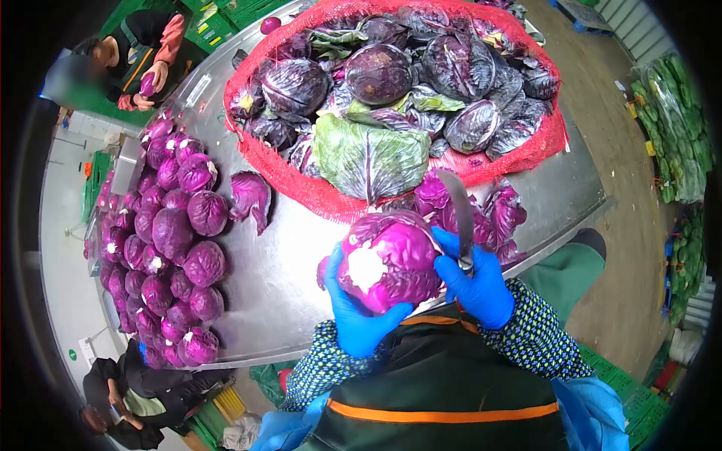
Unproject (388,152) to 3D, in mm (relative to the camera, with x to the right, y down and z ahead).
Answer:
(30, -111, 351)

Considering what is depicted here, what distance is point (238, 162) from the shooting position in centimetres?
54.9

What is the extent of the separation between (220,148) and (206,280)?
38.8 centimetres

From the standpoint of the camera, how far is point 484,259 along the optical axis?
22.0 centimetres

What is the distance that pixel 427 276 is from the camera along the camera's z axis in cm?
21.9

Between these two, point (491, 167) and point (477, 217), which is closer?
point (491, 167)

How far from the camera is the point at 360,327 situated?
24.5 centimetres

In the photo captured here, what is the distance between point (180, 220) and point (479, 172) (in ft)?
2.154

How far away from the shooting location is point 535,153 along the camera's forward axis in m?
0.336

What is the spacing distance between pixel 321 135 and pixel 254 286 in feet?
1.376

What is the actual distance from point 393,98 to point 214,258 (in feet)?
1.754

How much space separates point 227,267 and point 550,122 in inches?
34.48

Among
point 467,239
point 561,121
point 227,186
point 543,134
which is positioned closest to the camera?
point 467,239

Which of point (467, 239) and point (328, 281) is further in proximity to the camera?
point (328, 281)

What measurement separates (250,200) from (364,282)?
0.454 metres

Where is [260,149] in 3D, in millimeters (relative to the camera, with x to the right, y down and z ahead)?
(-213, -144, 396)

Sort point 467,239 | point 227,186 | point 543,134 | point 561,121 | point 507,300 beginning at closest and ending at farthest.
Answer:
point 467,239 < point 507,300 < point 543,134 < point 561,121 < point 227,186

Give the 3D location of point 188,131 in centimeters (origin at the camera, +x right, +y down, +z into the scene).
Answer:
(-66.9, -34.0, 60.6)

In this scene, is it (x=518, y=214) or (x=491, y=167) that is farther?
(x=518, y=214)

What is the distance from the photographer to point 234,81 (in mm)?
331

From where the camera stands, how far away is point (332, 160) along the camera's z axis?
37.2 cm

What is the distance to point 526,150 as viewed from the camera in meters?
0.330

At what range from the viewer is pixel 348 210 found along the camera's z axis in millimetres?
438
